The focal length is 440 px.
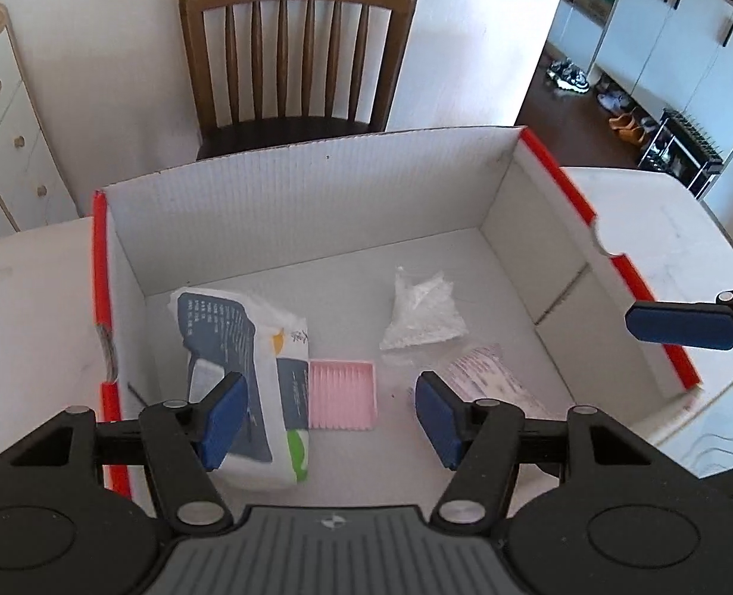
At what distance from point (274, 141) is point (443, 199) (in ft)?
2.215

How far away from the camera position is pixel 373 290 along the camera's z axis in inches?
12.45

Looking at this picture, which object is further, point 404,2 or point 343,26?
point 343,26

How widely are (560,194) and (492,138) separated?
58 mm

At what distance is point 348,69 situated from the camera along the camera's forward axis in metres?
0.859

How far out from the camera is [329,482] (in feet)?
0.790

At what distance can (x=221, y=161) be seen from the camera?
21.9cm

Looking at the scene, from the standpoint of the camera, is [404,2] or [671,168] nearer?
[404,2]

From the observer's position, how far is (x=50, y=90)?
69.1 centimetres

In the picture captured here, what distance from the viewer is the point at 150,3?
0.642m

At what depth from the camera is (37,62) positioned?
0.627m

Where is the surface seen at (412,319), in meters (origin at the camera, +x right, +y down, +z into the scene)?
(0.031, 0.014, 0.294)

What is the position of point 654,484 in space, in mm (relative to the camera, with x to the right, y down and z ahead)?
(49, 32, 59)

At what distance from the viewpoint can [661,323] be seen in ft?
0.484

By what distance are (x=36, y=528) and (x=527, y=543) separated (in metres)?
0.072

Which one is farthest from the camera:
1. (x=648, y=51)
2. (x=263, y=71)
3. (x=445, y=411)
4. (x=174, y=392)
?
(x=648, y=51)

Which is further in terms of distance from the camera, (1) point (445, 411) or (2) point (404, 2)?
(2) point (404, 2)

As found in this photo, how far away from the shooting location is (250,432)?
20.7 cm

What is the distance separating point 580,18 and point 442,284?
262.6 centimetres

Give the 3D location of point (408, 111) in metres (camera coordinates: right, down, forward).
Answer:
(0.117, -0.485, 1.098)

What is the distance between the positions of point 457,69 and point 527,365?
96.4 cm

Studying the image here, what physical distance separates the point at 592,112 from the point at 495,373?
241.1 centimetres

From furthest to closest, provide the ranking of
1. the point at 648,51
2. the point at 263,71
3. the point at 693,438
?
the point at 648,51
the point at 263,71
the point at 693,438
